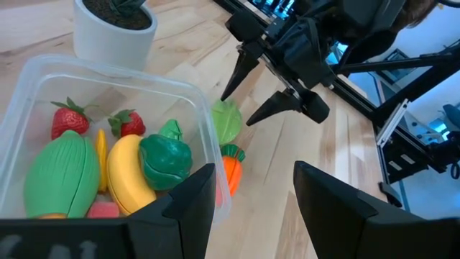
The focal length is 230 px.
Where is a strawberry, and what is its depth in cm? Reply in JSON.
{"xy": [126, 123], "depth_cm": 25.1}
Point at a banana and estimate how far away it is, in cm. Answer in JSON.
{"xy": [131, 193], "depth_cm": 20.7}
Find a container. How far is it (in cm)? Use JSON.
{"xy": [58, 76], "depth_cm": 21.3}
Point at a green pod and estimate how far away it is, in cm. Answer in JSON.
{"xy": [62, 176], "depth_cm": 17.5}
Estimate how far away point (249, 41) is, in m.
0.283
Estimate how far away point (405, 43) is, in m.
3.861
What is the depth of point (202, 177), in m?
0.088
